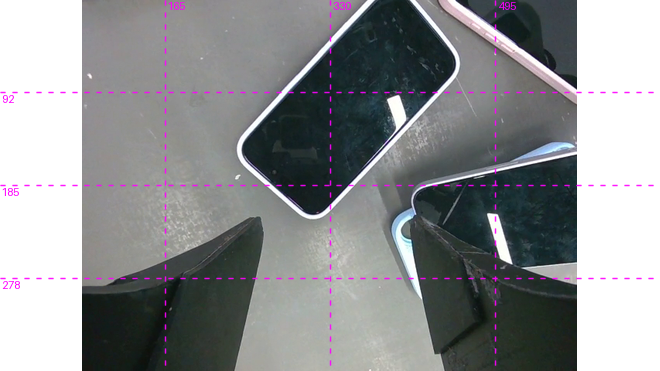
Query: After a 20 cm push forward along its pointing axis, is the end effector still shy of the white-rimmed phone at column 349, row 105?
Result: no
